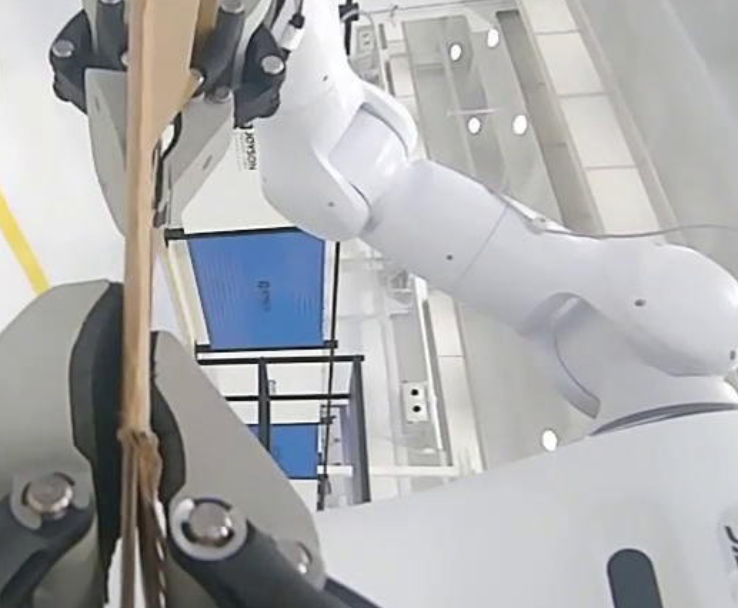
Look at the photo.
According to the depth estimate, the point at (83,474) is 8 cm from the camera.
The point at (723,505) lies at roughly 43 cm from the camera.
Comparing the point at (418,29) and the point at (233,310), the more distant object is the point at (418,29).
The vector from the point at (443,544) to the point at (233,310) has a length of 428 cm.
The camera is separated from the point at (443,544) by 48 cm.
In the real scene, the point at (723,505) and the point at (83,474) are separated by 42 cm, point to point.
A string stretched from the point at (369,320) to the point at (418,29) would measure 255 cm.
